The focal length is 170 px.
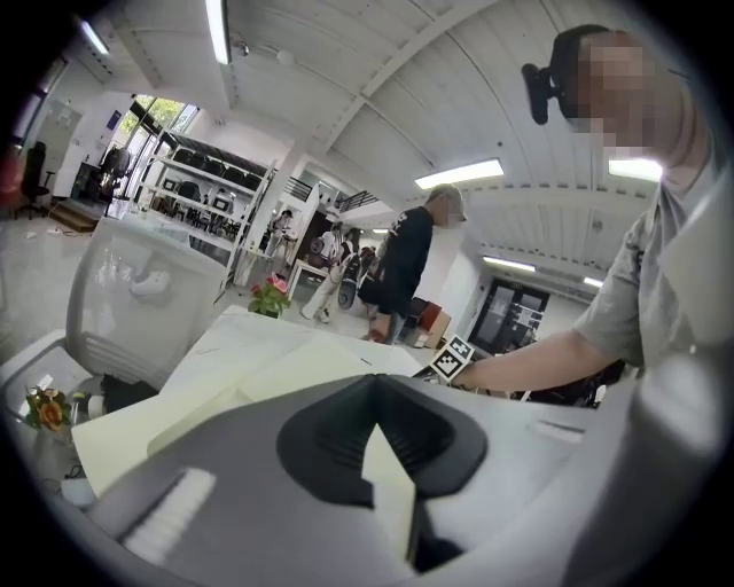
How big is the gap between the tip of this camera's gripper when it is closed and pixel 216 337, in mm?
391

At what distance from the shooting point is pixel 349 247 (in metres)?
2.622

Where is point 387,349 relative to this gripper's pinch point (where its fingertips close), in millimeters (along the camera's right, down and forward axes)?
(67, 193, 604)

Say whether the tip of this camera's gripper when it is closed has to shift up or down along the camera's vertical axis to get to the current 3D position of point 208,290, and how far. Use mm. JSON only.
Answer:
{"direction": "up", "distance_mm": 55}

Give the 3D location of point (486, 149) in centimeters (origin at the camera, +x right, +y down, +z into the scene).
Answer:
(138.1, -167.7, 145.1)

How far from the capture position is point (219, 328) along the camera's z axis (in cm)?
32.9

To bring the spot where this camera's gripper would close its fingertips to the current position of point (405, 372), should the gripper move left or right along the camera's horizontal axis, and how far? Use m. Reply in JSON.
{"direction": "right", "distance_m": 0.119}

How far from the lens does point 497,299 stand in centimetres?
472.6

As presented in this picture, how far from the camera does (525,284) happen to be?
13.551 ft

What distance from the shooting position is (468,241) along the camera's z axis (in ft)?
12.421

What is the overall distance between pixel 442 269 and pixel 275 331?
404.9cm

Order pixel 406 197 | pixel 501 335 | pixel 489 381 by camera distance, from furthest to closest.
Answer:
pixel 501 335, pixel 406 197, pixel 489 381

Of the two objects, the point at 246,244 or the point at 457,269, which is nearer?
the point at 246,244

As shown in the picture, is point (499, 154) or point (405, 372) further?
point (499, 154)

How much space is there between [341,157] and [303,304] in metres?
2.930

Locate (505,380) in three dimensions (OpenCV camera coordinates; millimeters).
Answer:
(265, 174, 264)

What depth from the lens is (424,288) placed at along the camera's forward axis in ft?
13.658

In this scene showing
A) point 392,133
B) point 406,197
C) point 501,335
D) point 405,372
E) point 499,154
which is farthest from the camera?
point 501,335

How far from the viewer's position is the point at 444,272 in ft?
12.632

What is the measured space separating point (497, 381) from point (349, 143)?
3480 millimetres

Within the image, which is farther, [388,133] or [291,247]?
[291,247]

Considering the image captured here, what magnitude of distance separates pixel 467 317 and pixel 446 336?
37.49 inches

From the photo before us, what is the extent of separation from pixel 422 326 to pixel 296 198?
7.351 m

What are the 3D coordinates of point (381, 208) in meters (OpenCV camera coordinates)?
(0.320, -2.276, 4.424)

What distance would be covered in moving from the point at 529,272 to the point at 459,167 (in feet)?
12.503

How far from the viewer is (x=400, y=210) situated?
3.766 m

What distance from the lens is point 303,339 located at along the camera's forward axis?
0.491 m
